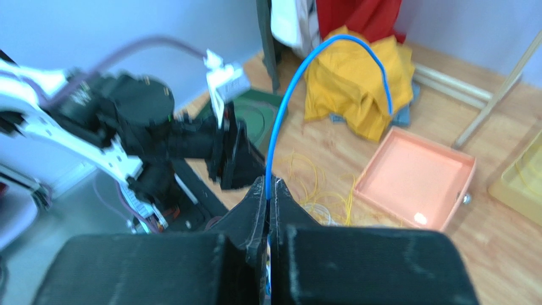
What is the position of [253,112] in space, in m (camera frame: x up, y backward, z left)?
(0.107, -0.748, 0.039)

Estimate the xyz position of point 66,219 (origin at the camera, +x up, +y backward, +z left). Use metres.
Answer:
(-0.168, -0.668, 0.497)

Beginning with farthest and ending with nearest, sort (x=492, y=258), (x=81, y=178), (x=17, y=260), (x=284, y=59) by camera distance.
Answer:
(x=284, y=59)
(x=81, y=178)
(x=17, y=260)
(x=492, y=258)

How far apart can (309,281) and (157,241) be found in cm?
1.9

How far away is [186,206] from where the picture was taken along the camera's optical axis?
620 mm

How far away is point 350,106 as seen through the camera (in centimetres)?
62.9

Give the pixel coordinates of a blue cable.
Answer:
(312,56)

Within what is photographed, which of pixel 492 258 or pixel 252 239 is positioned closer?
pixel 252 239

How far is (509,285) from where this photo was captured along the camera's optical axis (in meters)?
0.437

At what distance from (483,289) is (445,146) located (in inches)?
11.11

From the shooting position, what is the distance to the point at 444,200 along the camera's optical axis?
0.524m

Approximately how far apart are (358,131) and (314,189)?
16.5 centimetres

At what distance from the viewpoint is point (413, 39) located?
0.782m

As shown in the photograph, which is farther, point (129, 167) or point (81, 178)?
point (81, 178)

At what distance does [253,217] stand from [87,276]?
0.194 ft

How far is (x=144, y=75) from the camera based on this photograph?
746 mm

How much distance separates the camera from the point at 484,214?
50.1 centimetres

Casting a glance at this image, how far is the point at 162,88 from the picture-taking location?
288 mm
